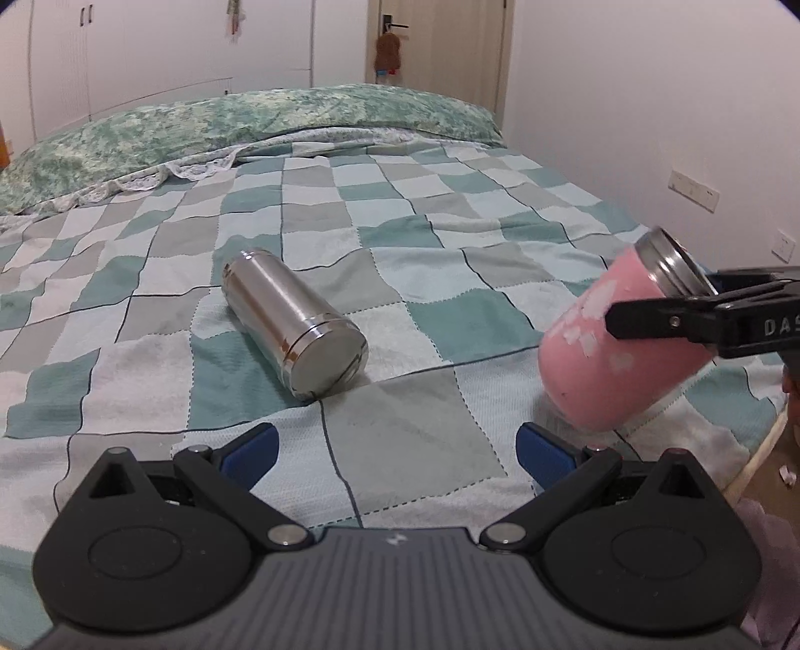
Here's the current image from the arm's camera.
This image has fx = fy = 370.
### Is a finger opening of 3 inches wide enough for the steel cup near 295,325? (yes/no)
Yes

### To reach the pink cup near 620,345, which way would the steel cup near 295,325 need to slide across the image, right or left?
Right

### In this wrist-camera image, is the steel cup near 295,325 closer to the camera than the pink cup near 620,345 or farther from it?
Farther

